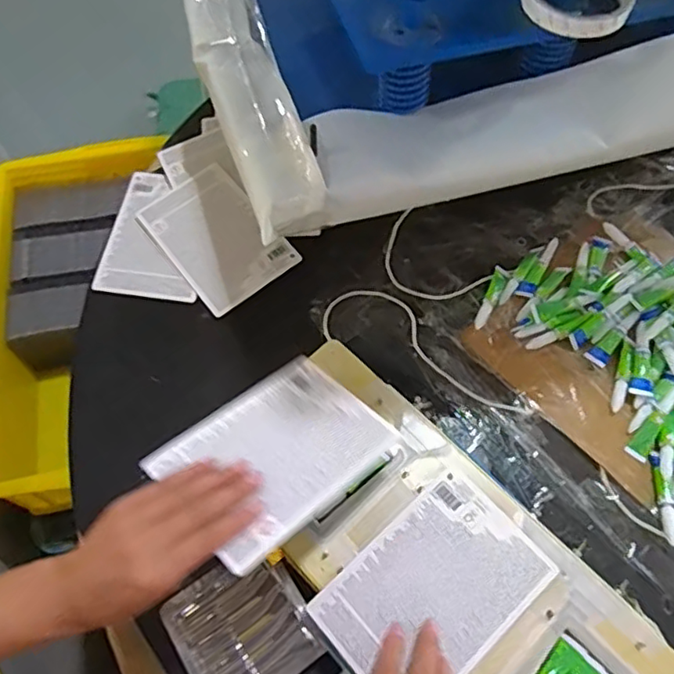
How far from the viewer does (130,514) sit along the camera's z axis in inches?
15.73

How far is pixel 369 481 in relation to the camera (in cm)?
52.2

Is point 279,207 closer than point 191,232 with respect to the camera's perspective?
Yes

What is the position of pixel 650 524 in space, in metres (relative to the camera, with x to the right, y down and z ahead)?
(0.277, 0.166, 0.545)

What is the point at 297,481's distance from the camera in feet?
1.455

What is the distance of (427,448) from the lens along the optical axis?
531mm

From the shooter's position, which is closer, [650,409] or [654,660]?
[654,660]

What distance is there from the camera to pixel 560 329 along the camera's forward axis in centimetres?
61.3

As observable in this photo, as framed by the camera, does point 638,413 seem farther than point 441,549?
Yes

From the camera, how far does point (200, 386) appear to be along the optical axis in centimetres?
60.5

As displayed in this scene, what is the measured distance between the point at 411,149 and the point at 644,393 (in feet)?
1.051

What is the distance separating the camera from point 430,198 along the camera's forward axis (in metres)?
0.546

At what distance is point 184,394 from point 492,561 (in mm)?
325

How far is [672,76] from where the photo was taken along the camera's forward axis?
54.7cm

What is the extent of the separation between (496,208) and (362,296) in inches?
7.80

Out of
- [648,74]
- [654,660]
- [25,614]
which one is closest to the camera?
[25,614]

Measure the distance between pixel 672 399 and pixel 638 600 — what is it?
0.186 m

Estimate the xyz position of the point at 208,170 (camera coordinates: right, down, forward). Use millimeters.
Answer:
(-153, -198, 700)

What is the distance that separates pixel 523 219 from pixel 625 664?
0.445m

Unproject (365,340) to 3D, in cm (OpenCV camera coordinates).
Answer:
(3.0, 0.3, 62.3)

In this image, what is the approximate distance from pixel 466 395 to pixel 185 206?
1.232 feet

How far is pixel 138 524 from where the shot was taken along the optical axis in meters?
0.394

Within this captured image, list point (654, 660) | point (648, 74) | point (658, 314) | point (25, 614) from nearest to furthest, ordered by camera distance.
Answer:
1. point (25, 614)
2. point (654, 660)
3. point (648, 74)
4. point (658, 314)
